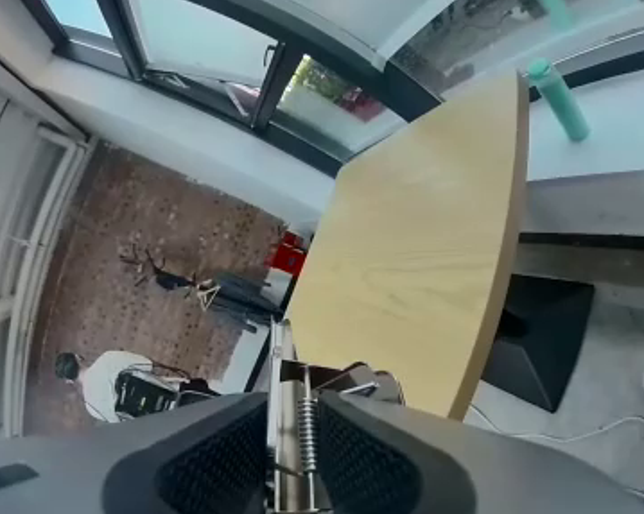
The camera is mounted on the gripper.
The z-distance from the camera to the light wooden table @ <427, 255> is 38.3 centimetres.
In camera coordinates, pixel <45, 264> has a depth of 193.6 centimetres.
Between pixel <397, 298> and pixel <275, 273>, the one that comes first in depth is pixel <397, 298>.
